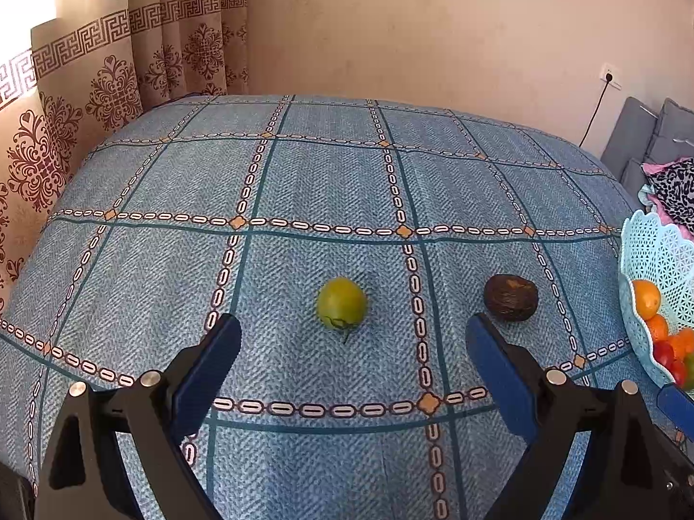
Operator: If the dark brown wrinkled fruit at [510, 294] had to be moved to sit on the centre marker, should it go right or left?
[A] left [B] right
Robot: A
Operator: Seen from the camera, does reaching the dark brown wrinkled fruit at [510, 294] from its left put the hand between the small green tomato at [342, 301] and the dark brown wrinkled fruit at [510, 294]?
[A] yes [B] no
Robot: A
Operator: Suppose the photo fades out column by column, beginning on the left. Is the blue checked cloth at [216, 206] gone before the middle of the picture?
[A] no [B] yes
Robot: B
